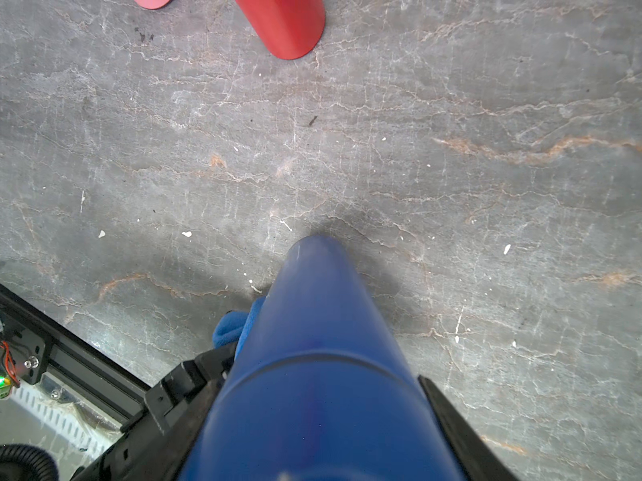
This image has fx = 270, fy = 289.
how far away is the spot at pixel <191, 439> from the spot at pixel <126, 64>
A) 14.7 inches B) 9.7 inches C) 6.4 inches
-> A
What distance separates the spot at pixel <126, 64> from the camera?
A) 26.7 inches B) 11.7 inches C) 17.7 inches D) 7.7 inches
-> B
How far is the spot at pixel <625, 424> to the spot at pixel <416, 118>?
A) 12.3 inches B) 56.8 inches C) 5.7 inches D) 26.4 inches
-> A
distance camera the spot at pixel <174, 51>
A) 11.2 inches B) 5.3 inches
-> A
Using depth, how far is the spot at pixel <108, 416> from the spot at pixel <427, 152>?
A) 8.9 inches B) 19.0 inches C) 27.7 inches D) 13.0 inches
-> B
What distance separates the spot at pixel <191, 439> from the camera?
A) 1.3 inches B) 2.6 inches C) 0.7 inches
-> B
